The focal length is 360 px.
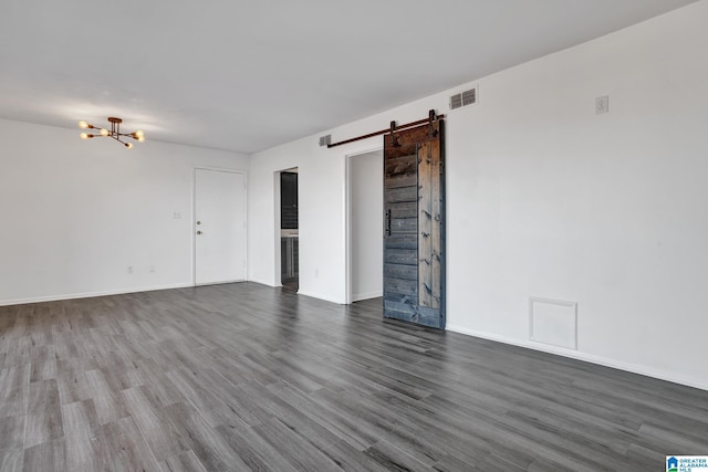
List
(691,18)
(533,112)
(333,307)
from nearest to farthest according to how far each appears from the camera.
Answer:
(691,18) < (533,112) < (333,307)

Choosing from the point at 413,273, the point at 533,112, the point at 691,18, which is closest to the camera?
the point at 691,18

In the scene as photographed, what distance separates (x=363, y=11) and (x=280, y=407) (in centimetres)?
261

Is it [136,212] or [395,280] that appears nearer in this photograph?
[395,280]

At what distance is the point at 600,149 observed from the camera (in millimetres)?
2771

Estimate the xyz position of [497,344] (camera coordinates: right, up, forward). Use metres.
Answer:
(1.32, -1.00, 3.30)

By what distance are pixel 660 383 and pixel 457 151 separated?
2.49 meters

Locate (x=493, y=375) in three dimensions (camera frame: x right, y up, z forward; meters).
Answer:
(1.03, -1.02, 2.62)

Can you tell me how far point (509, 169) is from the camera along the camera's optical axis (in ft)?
10.8

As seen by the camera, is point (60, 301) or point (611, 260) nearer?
point (611, 260)

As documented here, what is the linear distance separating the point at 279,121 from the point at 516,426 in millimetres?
4344

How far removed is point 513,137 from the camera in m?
3.27

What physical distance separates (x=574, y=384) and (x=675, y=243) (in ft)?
3.91

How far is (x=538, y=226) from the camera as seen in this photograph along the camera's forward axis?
3.12 metres

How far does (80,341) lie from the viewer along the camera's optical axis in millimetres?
3430

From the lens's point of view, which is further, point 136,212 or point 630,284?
point 136,212

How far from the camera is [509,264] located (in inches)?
130

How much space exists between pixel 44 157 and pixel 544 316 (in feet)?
21.8

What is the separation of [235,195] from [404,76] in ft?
15.2

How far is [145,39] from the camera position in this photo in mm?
2709

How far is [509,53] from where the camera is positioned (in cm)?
298

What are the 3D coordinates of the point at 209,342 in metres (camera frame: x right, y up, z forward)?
(-1.37, -1.01, 3.39)

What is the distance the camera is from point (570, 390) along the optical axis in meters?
2.36
